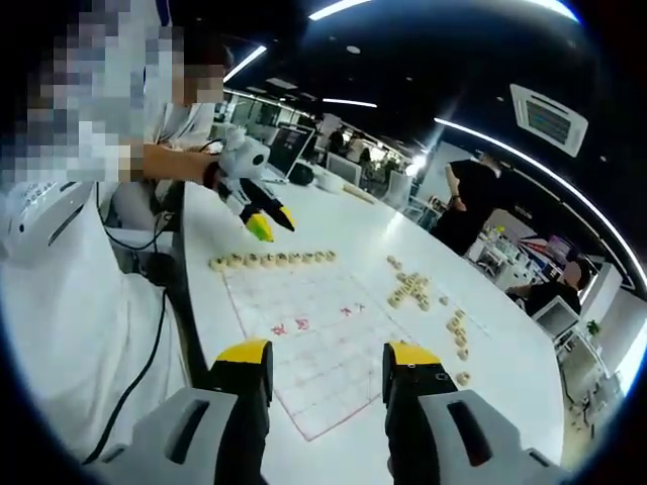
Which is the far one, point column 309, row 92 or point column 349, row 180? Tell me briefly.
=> My answer is point column 309, row 92.
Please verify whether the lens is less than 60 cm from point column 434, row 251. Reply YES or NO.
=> NO
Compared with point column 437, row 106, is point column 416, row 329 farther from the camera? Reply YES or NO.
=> NO
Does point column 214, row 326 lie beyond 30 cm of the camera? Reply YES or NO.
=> NO
